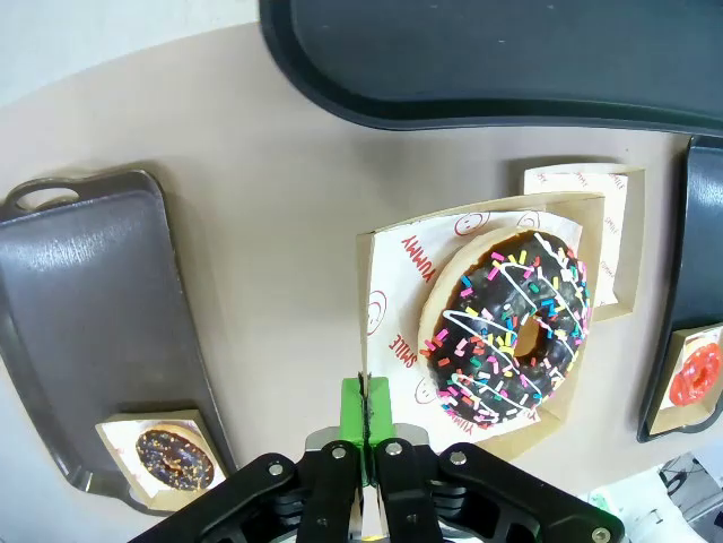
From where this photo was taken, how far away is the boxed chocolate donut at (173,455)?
36.6 cm

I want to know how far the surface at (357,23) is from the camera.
27.8 cm

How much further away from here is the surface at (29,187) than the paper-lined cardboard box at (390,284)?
12.9 cm

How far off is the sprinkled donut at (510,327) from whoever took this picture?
15.6 cm

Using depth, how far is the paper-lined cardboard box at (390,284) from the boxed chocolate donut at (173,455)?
35.0 cm

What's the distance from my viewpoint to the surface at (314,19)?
27.6 cm

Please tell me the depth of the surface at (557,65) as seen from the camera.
29.0 cm

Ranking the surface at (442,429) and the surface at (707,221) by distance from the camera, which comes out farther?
the surface at (707,221)

